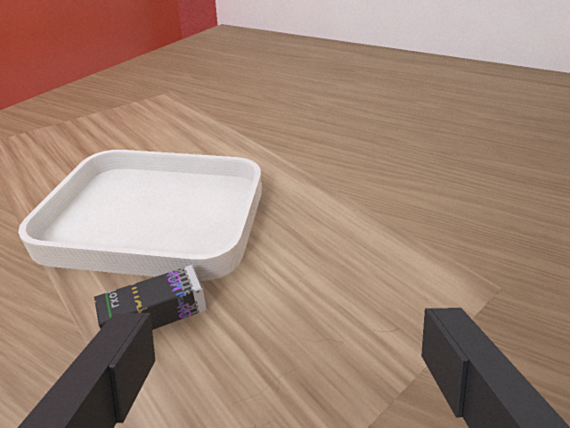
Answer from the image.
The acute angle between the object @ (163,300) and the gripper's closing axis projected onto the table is 26 degrees.
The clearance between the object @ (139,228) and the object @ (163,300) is 6 mm.
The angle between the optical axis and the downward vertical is 52 degrees.
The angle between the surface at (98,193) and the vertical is 90 degrees.
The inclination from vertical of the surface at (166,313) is 0 degrees.
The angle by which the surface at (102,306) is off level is 0 degrees.
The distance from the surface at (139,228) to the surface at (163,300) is 116 mm.
